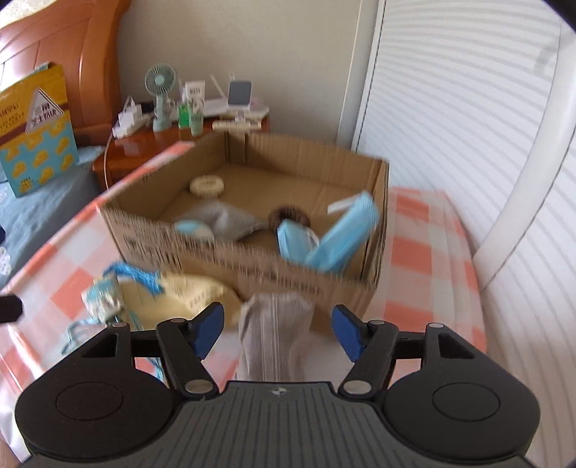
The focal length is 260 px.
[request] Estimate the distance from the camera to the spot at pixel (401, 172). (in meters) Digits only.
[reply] 0.626
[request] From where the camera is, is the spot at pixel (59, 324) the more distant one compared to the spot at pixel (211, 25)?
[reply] No
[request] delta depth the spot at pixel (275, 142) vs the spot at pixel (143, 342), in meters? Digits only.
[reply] 0.302
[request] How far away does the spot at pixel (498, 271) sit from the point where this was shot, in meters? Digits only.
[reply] 0.276
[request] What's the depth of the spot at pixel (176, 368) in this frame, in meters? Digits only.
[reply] 0.062
